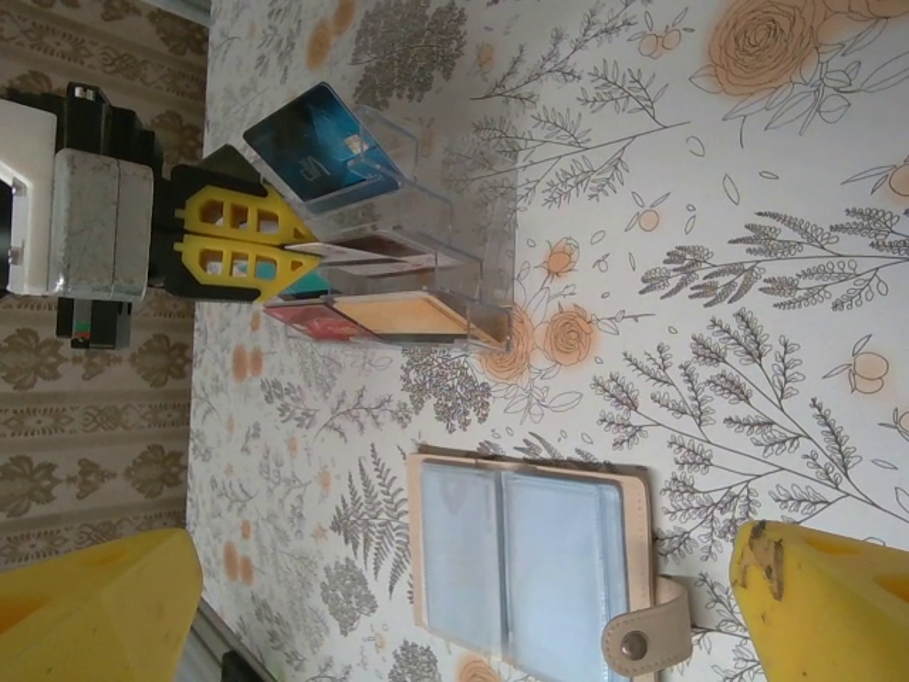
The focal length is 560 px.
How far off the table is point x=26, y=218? 8.1 inches
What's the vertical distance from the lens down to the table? 8.7 inches
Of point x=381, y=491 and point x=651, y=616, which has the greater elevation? point x=651, y=616
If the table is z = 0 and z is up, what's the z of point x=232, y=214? 5.2 inches
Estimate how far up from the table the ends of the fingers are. 6.1 inches
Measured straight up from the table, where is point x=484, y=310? 0.8 inches
